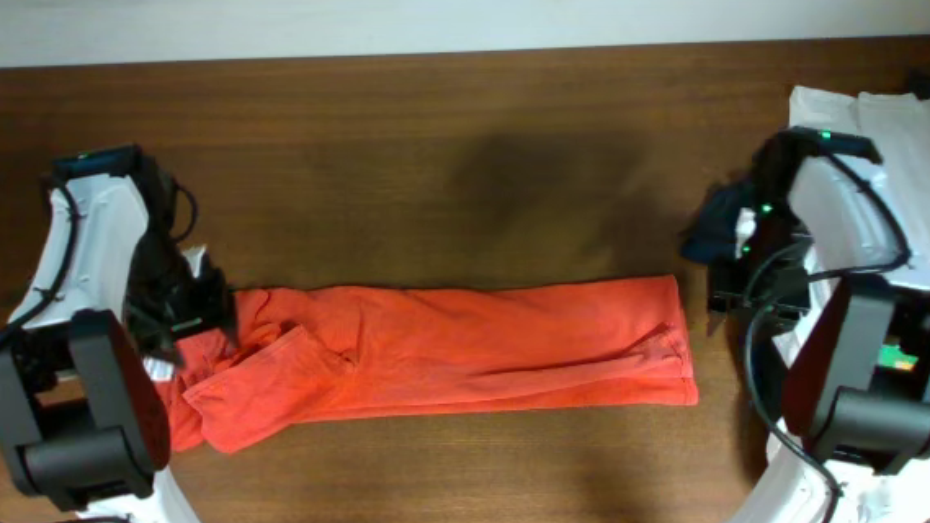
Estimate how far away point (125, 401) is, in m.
0.492
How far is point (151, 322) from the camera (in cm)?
75.8
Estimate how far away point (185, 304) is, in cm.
75.1
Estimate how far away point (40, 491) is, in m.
0.511
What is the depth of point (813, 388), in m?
0.522
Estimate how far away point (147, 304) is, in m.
0.742
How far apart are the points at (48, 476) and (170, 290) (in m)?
0.261
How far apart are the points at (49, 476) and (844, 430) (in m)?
0.544
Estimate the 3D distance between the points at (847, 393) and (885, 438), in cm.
4.2
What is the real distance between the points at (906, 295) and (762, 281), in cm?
25.8
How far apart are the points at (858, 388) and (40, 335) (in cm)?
55.4
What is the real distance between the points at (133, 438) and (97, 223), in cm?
17.9
